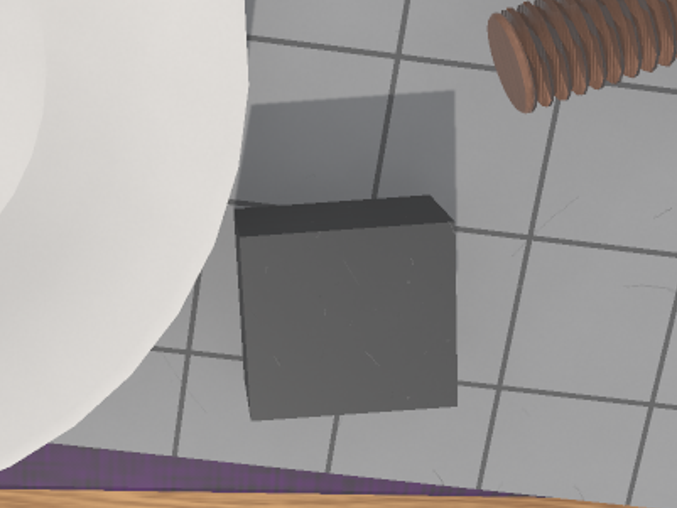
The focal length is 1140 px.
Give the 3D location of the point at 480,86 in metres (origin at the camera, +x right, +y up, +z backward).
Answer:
(0.029, 0.034, -0.237)

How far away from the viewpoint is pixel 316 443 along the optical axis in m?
0.254

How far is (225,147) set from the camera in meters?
0.213

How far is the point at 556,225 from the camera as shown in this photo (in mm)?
247

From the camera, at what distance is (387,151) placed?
0.238 meters

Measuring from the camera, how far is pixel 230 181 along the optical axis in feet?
0.707

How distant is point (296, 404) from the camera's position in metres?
0.227

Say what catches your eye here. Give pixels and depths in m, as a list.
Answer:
- block (346, 308): 0.223 m

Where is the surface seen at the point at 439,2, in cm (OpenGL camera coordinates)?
(2.0, 5.0, -23.1)

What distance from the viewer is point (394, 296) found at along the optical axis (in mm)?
223

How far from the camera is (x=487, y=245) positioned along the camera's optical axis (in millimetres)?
247
